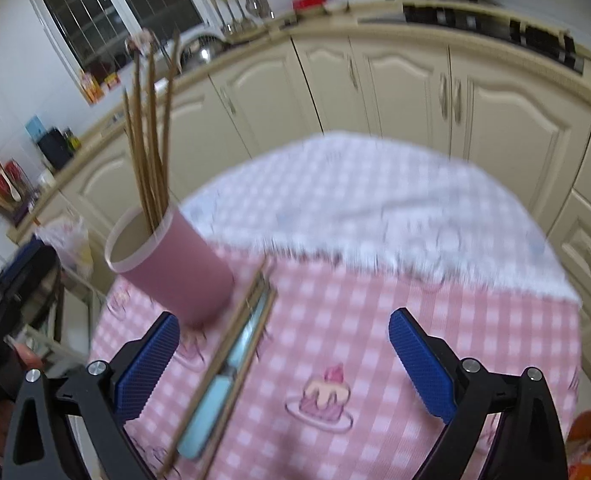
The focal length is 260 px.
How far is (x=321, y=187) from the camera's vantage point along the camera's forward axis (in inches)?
12.31

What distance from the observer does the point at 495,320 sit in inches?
6.33

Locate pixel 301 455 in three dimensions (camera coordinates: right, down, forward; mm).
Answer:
(6, 162, 148)

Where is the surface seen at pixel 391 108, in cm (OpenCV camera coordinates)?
(34.8, -46.8, 81.4)

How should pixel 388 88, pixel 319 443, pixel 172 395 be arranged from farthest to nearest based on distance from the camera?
1. pixel 388 88
2. pixel 172 395
3. pixel 319 443

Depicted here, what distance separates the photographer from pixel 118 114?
112.1 centimetres

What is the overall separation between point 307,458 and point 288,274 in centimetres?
17.0

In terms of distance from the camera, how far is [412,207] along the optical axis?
251mm

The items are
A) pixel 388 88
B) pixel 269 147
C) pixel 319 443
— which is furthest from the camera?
pixel 269 147

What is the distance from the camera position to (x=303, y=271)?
9.91 inches

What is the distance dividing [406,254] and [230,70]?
112.3 centimetres

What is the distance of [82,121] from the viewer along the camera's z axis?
1083 mm

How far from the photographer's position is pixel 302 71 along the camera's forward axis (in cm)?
111.0

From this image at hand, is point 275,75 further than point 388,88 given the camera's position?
Yes

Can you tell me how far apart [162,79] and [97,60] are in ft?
1.634

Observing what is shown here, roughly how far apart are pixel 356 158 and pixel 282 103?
103.9cm

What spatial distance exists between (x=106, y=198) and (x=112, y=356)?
103.8cm

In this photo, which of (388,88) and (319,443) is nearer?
(319,443)

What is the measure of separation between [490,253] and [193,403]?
0.301 m

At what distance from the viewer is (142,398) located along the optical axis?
6.8 cm

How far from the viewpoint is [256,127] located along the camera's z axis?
1.193 m

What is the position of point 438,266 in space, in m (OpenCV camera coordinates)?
(0.124, 0.023, 0.203)

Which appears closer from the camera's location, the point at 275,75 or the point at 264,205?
the point at 264,205
